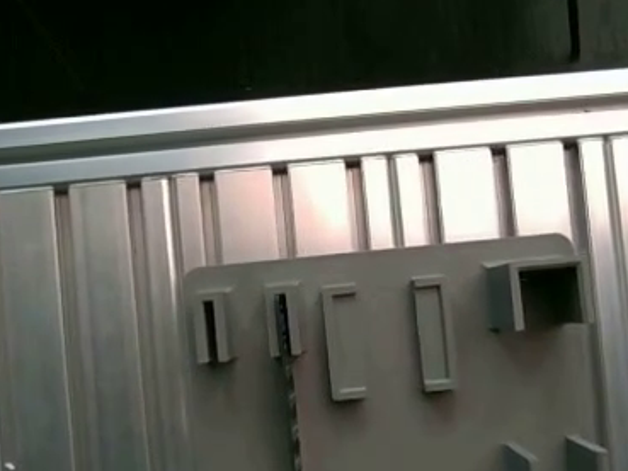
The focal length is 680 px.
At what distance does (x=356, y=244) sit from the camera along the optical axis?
0.36m

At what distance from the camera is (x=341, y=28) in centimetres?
124.7

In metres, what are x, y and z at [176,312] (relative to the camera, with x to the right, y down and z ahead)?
(-0.074, 0.041, 0.360)

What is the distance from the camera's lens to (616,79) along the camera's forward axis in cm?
37.3

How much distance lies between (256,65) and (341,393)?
0.99 meters

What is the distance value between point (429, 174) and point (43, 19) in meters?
1.10

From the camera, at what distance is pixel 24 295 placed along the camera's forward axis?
362 mm

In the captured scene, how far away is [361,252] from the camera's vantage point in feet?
1.17

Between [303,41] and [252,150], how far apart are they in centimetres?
92.5

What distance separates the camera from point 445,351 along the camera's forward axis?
1.123 feet

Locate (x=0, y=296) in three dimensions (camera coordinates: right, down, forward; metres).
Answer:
(-0.169, 0.033, 0.362)

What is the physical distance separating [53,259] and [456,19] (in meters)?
1.05

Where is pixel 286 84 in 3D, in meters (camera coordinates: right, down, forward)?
(-0.048, -0.269, 1.234)

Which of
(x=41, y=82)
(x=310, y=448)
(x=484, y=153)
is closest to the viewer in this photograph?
(x=310, y=448)

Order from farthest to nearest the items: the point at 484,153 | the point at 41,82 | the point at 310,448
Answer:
the point at 41,82 > the point at 484,153 > the point at 310,448

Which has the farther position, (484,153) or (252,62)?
(252,62)

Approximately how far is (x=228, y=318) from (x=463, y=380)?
0.416ft

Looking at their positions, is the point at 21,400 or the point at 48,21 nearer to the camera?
the point at 21,400

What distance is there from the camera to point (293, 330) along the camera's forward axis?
1.089 ft

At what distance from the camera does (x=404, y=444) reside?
346 millimetres

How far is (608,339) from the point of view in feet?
1.17

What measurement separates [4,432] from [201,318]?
12.9cm

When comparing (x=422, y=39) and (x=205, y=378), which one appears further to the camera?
(x=422, y=39)
